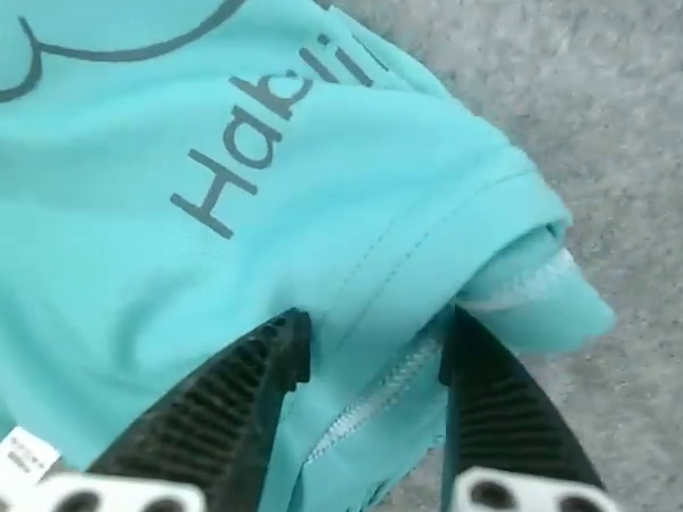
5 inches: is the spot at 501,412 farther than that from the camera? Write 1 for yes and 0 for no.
0
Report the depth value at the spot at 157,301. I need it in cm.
~14.8 centimeters
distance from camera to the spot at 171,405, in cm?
~9.5 centimeters
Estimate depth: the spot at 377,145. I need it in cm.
~12.8 centimeters
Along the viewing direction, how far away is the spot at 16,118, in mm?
~136 millimeters
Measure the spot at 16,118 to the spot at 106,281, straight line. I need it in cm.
~4.9 centimeters
